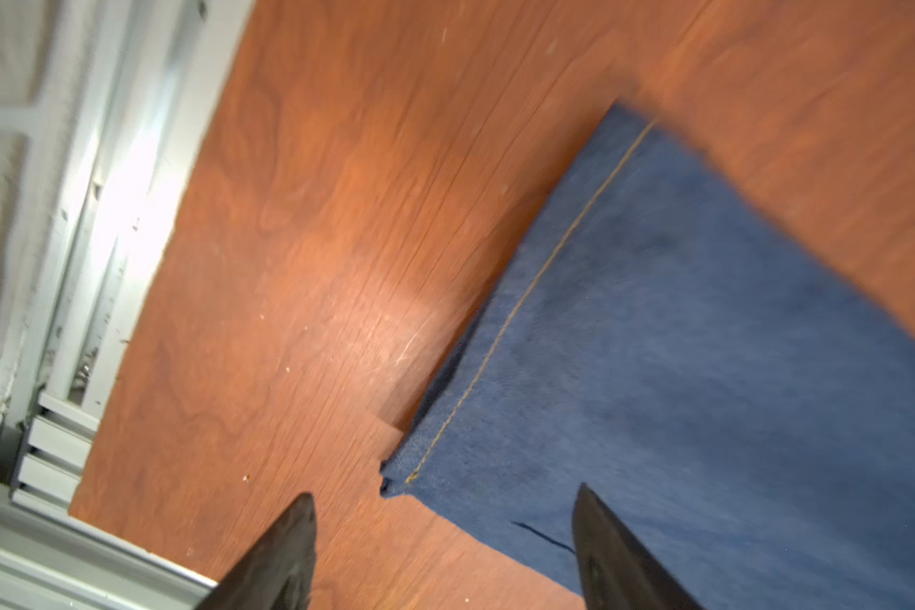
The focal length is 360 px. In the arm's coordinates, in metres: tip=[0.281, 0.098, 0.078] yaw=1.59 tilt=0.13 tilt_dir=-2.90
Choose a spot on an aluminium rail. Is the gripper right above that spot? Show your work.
Aluminium rail: pixel (82, 302)
Spot straight below the gripper: (448, 369)
Error right in the image ≈ -0.179 m
Error up in the image ≈ 0.020 m
Image right, in the arm's axes = (cos(yaw), sin(yaw)) = (cos(1.59), sin(1.59)) = (-0.019, 1.000)
Image up, in the arm's axes = (-sin(yaw), cos(yaw)) = (-1.000, -0.019)
Move = error right · image right + error up · image up = -0.179 · (-0.019, 1.000) + 0.020 · (-1.000, -0.019) = (-0.017, -0.179) m
Goal = tip + move = (0.281, 0.098) + (-0.017, -0.179) = (0.264, -0.081) m
Length of the move = √((-0.017)² + (-0.179)²) = 0.180 m
Lined up (within 0.02 m)? 0.180 ≥ 0.02, so no
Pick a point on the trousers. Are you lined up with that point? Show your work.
Trousers: pixel (720, 385)
Spot straight below the gripper: (448, 369)
Error right in the image ≈ 0.118 m
Error up in the image ≈ -0.004 m
Image right, in the arm's axes = (cos(yaw), sin(yaw)) = (cos(1.59), sin(1.59)) = (-0.019, 1.000)
Image up, in the arm's axes = (-sin(yaw), cos(yaw)) = (-1.000, -0.019)
Move = error right · image right + error up · image up = 0.118 · (-0.019, 1.000) + (-0.004) · (-1.000, -0.019) = (0.002, 0.118) m
Goal = tip + move = (0.281, 0.098) + (0.002, 0.118) = (0.283, 0.216) m
Length of the move = √(0.002² + 0.118²) = 0.118 m
Lined up (within 0.02 m)? 0.118 ≥ 0.02, so no
